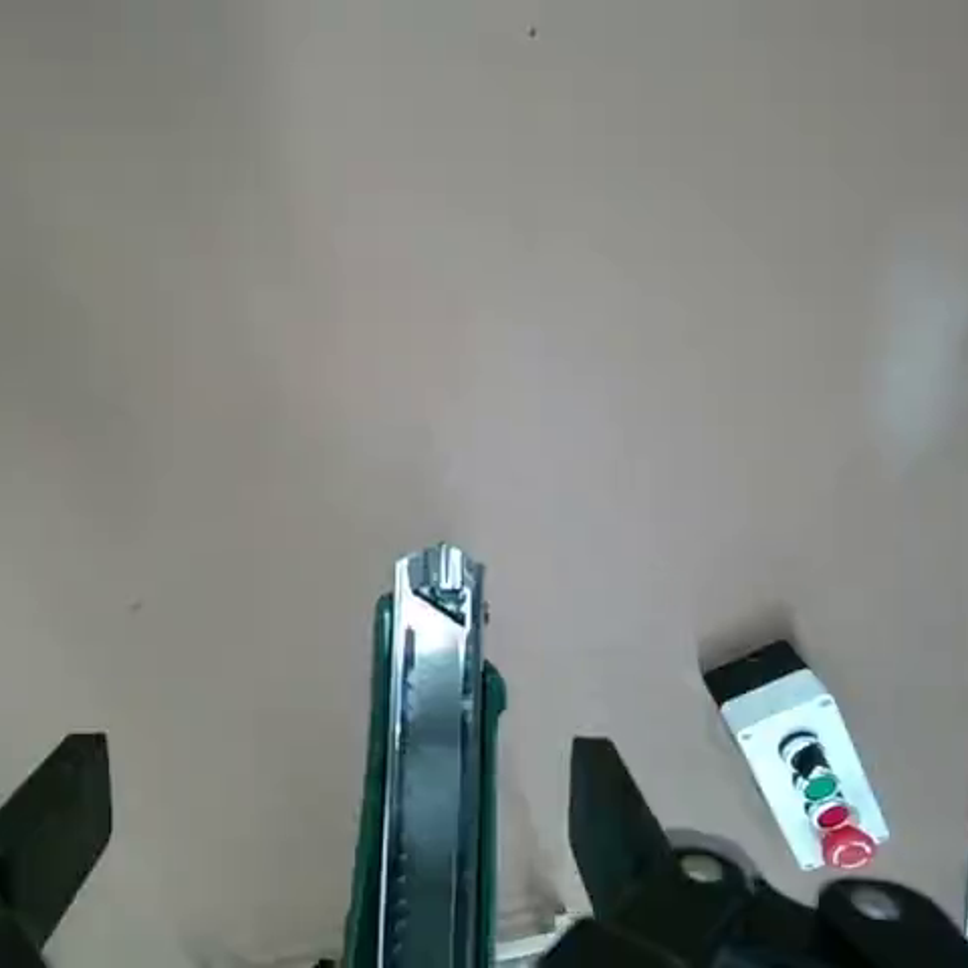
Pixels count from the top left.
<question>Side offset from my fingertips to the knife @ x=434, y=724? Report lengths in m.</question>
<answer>right: 0.019</answer>
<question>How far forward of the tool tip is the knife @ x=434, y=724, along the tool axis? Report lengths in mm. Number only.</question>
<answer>31</answer>
